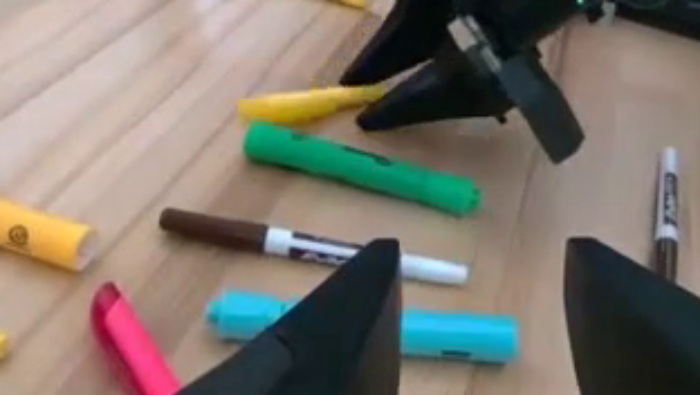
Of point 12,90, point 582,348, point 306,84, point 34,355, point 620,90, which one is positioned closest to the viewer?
point 582,348

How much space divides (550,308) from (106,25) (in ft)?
1.033

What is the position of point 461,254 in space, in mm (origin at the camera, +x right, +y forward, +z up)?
(54, 348, -27)

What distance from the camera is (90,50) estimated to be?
43.4 centimetres

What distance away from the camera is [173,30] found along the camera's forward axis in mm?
464

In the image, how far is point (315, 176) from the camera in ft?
1.235

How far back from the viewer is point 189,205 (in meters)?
0.351

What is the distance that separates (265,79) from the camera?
1.431 feet

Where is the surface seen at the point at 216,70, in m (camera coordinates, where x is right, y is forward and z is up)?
(-0.078, 0.435, 0.076)

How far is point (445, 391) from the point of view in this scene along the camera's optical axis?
290mm

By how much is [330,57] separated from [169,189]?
0.155m

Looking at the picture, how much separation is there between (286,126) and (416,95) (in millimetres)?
74

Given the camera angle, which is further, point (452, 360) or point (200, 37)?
point (200, 37)

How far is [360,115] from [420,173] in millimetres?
65

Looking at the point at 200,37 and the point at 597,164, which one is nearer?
the point at 597,164

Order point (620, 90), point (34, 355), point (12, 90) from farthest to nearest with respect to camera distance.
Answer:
point (620, 90)
point (12, 90)
point (34, 355)

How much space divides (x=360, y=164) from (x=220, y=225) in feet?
0.251

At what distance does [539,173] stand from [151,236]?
0.209 metres

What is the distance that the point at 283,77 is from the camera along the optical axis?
0.441 metres

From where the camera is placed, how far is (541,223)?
0.372 metres

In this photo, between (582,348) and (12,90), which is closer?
(582,348)

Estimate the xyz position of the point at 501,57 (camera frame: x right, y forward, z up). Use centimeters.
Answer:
(7.6, 35.3, 7.0)

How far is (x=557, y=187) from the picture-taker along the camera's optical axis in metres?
0.397
